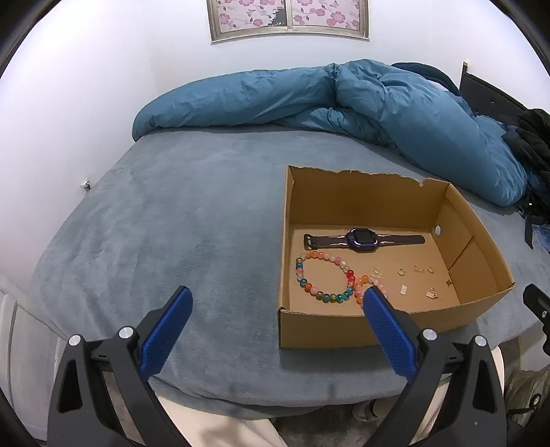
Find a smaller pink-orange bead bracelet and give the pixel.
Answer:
(361, 284)

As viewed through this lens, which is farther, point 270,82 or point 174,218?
point 270,82

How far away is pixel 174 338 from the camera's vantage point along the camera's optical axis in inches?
3.00

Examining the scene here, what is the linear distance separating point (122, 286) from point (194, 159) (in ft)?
1.333

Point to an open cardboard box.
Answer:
[481, 241]

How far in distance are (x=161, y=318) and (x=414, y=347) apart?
9.7 cm

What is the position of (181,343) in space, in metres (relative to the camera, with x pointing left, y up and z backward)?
(0.115, -0.137, -0.215)

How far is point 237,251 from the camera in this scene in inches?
12.73

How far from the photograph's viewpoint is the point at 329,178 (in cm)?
29.9

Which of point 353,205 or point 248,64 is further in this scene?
point 248,64

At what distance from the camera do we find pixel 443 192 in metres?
0.283

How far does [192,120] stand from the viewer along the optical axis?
2.200 ft

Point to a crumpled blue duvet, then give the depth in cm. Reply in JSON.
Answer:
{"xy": [344, 103], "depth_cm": 58.9}

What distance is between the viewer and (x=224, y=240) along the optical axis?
0.340 meters

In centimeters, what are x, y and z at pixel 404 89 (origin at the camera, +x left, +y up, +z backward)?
(-35.7, 39.2, -40.1)

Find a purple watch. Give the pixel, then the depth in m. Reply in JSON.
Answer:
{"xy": [363, 240], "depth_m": 0.316}

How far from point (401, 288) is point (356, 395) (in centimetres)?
16.5

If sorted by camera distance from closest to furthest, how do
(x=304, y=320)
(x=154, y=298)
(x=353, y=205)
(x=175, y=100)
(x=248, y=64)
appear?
(x=304, y=320) → (x=154, y=298) → (x=353, y=205) → (x=175, y=100) → (x=248, y=64)

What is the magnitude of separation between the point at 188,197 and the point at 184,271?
0.192 meters

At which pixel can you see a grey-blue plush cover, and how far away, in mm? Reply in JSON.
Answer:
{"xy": [172, 224], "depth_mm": 366}

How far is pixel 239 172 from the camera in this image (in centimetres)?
49.0

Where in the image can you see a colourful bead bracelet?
(323, 280)

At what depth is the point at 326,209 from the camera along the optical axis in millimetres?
335
